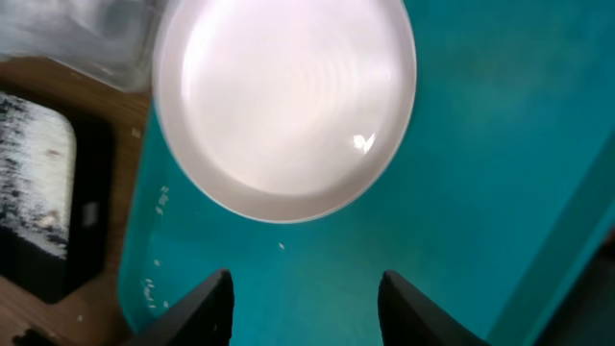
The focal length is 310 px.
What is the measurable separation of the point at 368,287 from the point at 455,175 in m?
0.096

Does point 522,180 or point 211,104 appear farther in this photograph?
point 211,104

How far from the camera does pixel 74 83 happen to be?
0.282m

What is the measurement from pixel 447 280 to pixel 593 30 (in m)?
0.157

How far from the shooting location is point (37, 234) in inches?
12.90

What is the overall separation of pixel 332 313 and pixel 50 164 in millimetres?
301

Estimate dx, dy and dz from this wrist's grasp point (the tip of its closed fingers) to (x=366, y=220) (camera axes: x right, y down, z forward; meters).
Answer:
(0.042, -0.002, 0.115)

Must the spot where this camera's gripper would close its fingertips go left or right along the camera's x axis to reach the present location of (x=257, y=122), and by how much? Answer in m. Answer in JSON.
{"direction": "left", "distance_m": 0.034}

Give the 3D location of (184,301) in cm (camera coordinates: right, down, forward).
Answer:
(-2.8, 3.0, 7.2)

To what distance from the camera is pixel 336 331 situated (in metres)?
0.230

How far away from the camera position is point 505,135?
0.578 feet

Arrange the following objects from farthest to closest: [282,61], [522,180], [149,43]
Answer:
[149,43] → [282,61] → [522,180]

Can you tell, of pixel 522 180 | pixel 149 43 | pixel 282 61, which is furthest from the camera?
pixel 149 43

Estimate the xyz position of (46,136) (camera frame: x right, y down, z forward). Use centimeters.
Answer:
(-25.0, -3.4, 29.8)

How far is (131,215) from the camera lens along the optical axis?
0.278 metres

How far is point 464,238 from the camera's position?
0.191 metres

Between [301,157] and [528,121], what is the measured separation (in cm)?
13.5

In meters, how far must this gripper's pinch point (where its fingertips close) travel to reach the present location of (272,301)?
0.166

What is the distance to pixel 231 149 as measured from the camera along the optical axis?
9.13 inches

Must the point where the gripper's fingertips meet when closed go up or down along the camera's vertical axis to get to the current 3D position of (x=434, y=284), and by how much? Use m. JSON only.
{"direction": "down", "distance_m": 0.038}

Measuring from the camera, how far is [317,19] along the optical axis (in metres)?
0.196

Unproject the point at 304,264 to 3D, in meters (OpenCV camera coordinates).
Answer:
(-0.001, 0.069, 0.230)

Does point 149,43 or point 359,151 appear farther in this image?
point 149,43

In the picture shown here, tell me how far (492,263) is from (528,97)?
0.324 ft

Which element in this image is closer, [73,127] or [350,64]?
[350,64]

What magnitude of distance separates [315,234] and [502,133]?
0.437ft

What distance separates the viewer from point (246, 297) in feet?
0.829
